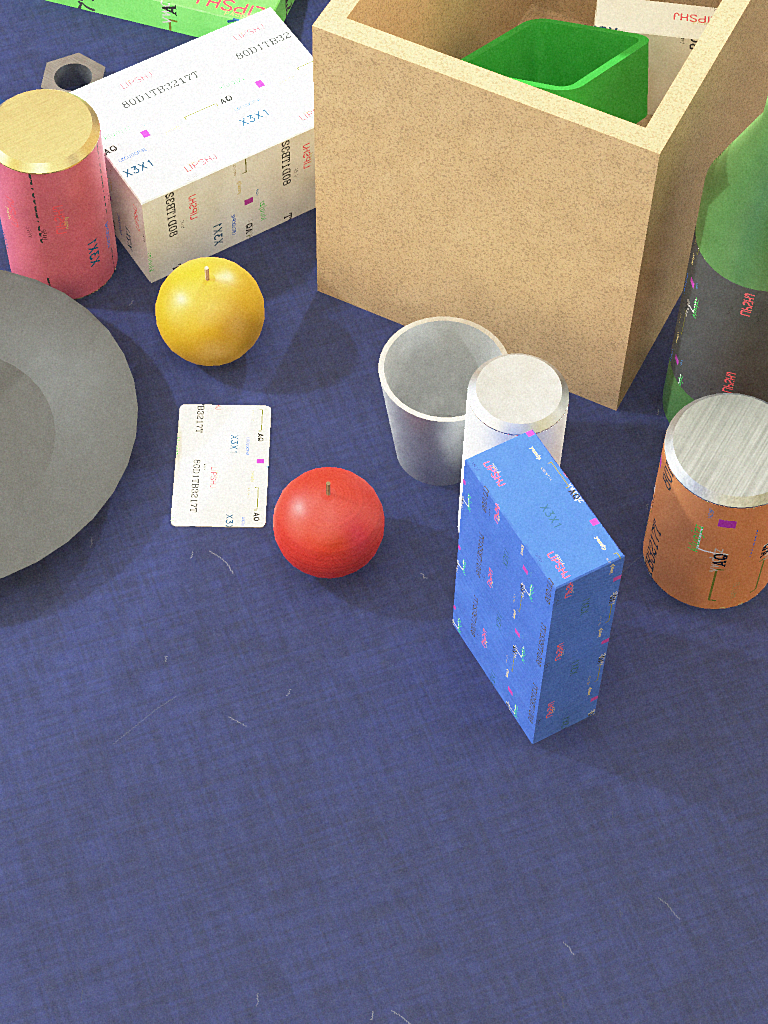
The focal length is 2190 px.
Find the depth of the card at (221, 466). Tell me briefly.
127 centimeters, roughly.
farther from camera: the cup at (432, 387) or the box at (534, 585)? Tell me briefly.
That would be the cup.
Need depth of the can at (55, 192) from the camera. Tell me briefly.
The depth is 125 centimeters.
